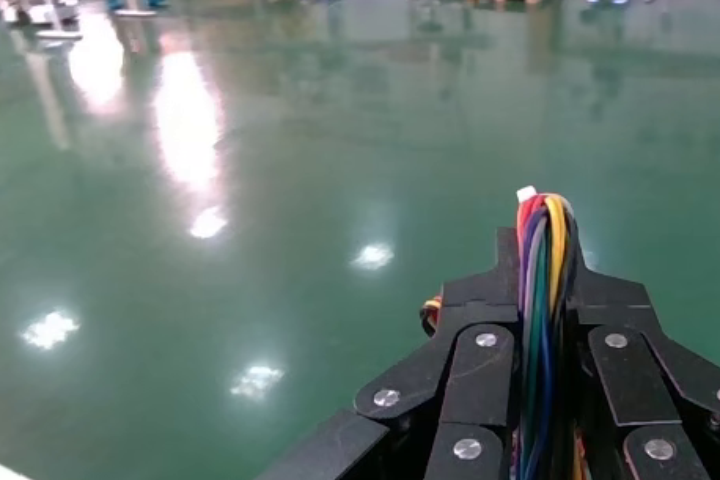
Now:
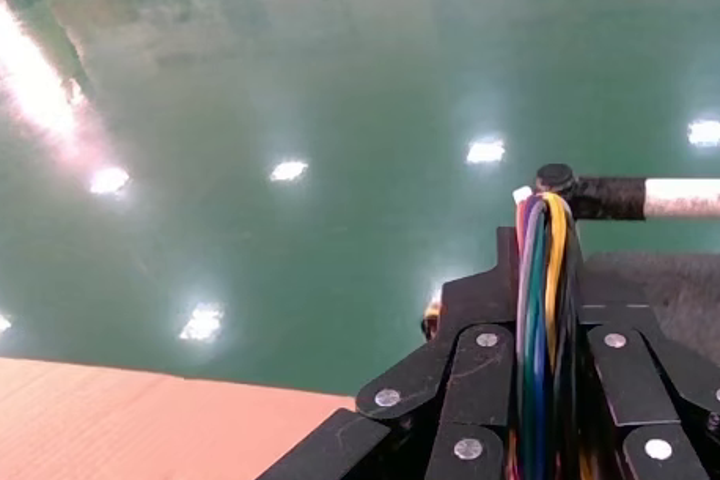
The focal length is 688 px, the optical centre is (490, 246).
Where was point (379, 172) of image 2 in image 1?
hidden
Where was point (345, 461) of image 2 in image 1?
on the gripper
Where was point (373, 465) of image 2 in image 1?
on the gripper
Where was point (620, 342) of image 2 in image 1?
on the gripper
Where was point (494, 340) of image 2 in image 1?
on the gripper
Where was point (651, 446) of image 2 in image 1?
on the gripper
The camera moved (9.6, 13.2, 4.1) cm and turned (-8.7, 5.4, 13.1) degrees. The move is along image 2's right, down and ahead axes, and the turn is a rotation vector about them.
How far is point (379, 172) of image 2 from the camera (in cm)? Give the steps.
In image 1: hidden, so can't triangulate
Depth by eye ~ 230.1 cm
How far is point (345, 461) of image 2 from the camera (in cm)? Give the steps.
In image 1: it moves with the camera, so can't triangulate
Depth by eye ~ 8.8 cm
